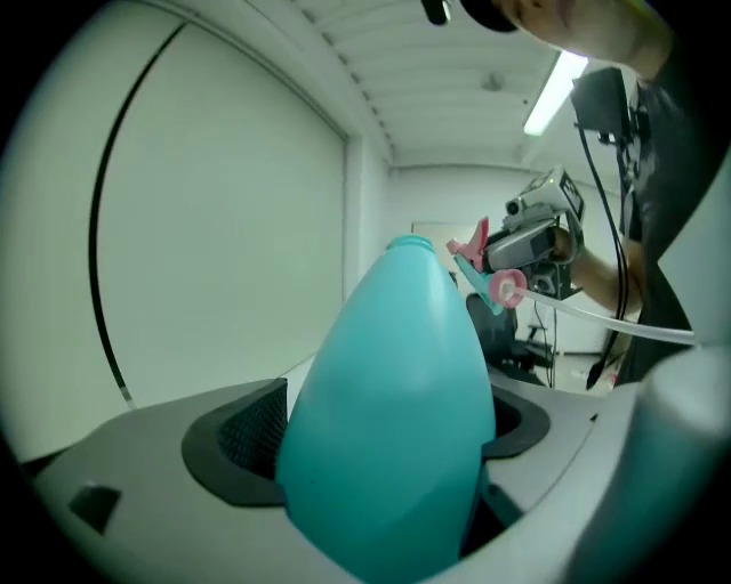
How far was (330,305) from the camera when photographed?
171.6 centimetres

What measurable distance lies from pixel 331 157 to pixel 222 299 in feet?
5.198

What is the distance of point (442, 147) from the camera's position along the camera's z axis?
6.623ft

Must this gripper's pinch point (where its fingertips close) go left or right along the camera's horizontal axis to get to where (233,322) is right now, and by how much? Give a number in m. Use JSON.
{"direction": "left", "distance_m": 0.777}

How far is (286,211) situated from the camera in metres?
1.082

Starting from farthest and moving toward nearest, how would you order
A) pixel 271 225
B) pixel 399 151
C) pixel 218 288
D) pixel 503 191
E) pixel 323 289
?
pixel 399 151
pixel 503 191
pixel 323 289
pixel 271 225
pixel 218 288

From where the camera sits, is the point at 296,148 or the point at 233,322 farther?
the point at 296,148

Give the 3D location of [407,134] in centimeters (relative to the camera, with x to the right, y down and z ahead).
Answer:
(47.9, -214.9, 182.3)

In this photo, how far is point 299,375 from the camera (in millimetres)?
1146

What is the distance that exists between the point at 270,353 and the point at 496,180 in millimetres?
3385

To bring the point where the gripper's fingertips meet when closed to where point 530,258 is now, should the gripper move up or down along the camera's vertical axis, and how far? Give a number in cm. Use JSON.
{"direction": "up", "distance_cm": 8.2}

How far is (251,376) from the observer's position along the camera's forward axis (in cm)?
91.2

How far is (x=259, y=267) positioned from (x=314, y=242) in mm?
566

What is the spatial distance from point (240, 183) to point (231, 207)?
0.510 ft

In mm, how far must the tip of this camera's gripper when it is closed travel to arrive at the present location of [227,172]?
1161

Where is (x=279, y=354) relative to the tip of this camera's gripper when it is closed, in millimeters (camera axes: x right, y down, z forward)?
(-680, 396, 1024)

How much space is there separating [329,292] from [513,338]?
1769mm

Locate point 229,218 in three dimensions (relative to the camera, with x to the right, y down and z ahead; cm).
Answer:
(-75.3, -39.4, 72.0)

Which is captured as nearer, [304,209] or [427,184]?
[304,209]

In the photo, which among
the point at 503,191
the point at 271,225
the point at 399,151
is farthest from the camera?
the point at 399,151

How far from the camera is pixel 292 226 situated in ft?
3.816

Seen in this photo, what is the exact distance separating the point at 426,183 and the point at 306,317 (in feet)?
8.257

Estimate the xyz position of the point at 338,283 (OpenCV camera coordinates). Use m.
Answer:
(-0.351, -0.099, 1.817)

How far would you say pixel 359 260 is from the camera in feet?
5.899

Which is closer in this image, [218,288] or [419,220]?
[218,288]

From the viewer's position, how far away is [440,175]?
2.229 metres

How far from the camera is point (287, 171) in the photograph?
101.2cm
